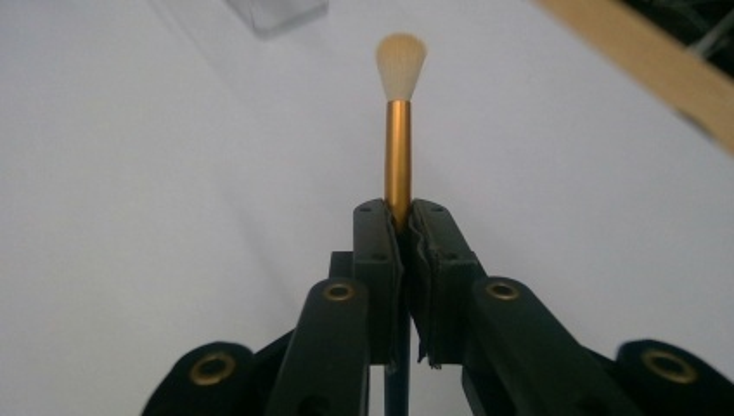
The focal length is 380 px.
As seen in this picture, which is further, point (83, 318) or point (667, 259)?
point (667, 259)

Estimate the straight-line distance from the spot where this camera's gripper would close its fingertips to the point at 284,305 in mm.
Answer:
87

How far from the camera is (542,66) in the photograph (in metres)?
0.259

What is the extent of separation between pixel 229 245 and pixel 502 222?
14.3 cm

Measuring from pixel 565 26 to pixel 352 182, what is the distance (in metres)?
0.213

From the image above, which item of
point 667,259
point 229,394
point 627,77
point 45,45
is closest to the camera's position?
point 229,394

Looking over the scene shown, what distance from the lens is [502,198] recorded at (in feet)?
0.687

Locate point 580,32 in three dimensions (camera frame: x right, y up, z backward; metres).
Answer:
(0.175, 0.143, -0.305)

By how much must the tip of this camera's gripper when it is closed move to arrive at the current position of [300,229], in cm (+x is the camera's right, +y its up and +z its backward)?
(-4.2, -0.5, -8.0)

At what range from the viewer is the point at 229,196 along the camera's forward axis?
19.8cm

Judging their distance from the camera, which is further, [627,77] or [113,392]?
[627,77]

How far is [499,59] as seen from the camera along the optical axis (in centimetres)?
25.9

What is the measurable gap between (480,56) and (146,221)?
0.231 m

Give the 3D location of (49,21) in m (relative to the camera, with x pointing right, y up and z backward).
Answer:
(-0.208, 0.122, -0.246)

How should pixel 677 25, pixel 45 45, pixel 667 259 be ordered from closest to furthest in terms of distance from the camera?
1. pixel 667 259
2. pixel 45 45
3. pixel 677 25

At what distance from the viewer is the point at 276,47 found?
25.0 centimetres

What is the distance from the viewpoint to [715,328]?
0.183 m

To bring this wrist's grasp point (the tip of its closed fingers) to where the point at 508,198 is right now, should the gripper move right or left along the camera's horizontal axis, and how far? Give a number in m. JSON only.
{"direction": "right", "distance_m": 0.070}

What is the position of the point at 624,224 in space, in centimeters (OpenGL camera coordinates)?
(14.3, -0.9, -20.7)

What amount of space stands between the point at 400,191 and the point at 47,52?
26.0 cm

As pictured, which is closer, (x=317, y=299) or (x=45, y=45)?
(x=317, y=299)

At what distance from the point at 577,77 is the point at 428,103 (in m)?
0.110

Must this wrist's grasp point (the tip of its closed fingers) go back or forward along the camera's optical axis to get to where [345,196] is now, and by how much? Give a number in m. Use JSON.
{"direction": "forward", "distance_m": 0.091}

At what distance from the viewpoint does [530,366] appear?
5.2 cm

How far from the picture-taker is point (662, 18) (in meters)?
1.423

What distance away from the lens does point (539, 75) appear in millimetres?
255

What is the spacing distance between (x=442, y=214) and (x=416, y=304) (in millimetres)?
27
